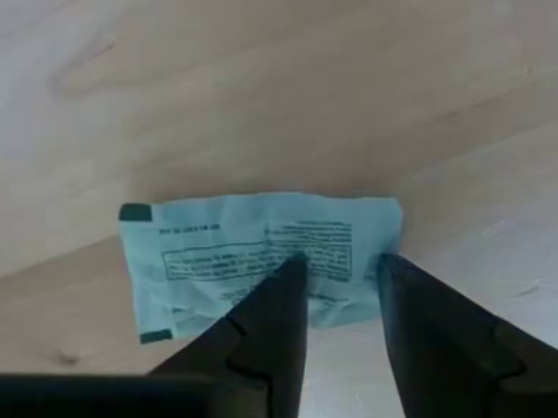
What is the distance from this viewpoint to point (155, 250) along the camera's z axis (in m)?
0.102

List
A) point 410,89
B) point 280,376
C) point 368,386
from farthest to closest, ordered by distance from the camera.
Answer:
point 368,386, point 410,89, point 280,376

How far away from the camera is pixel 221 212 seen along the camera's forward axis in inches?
3.86

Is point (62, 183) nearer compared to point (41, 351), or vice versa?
point (62, 183)

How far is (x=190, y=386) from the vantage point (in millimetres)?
35

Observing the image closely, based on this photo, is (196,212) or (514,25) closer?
(514,25)

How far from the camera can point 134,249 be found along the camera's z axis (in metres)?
0.101

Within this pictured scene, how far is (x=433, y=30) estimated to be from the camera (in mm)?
79

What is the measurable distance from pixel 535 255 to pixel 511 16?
0.155 ft

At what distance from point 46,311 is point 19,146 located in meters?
0.040

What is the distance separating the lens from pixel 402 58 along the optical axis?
0.081m

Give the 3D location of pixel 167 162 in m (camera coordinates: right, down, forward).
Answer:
(-0.022, -0.009, 0.093)

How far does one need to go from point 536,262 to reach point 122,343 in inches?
3.69

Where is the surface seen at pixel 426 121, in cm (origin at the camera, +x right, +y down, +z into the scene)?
(2.7, -1.6, 8.5)

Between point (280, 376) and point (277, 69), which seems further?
point (277, 69)

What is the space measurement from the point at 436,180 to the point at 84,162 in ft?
0.225

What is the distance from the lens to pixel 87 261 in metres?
0.105

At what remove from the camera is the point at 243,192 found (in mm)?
95

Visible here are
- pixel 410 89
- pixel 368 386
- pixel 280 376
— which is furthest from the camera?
pixel 368 386

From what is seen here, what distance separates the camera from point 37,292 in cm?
10.9

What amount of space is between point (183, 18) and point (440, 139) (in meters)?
0.051

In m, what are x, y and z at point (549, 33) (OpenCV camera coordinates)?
(0.045, -0.029, 0.077)

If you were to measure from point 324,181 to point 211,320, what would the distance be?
0.138 feet
